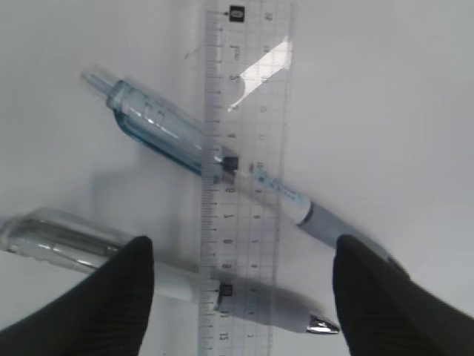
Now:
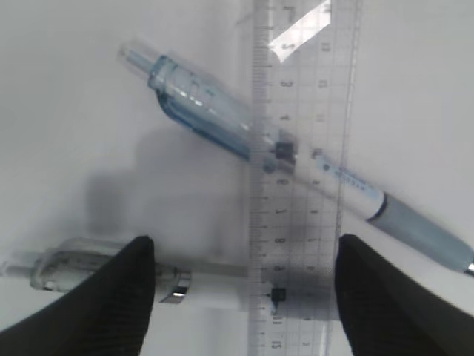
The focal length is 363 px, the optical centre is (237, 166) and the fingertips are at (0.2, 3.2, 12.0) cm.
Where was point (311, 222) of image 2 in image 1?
[254, 226]
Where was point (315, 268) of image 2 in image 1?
[257, 266]
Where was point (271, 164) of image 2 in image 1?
[220, 174]
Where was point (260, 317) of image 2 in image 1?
[209, 311]
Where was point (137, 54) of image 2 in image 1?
[97, 78]
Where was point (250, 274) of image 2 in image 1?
[201, 271]
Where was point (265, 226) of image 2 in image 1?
[215, 229]
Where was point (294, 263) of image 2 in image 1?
[240, 262]
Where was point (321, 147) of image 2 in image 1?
[262, 161]
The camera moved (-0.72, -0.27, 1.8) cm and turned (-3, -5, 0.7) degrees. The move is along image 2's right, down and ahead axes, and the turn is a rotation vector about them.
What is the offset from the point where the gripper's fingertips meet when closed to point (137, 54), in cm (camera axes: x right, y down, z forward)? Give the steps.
In image 1: (97, 78)
Lens distortion: small
With the camera's turn undone = (97, 78) rotated by (3, 5, -0.7) degrees = (129, 62)
Parallax in x = 129 − 137 = -8 px, too small to triangulate
Estimated depth ≈ 11.2 cm
Right of the camera = (x − centre x) × depth ÷ focal length = (137 − 237) × 11.2 ÷ 363 = -3.1 cm
Down from the camera = (y − centre y) × depth ÷ focal length = (54 − 166) × 11.2 ÷ 363 = -3.5 cm
From the fingertips = (right, down, depth) − fingertips = (-3.1, -3.5, 11.2) − (0.2, 3.2, 12.0) = (-3.3, -6.7, -0.8) cm
Would the fingertips close on that exact spot? no
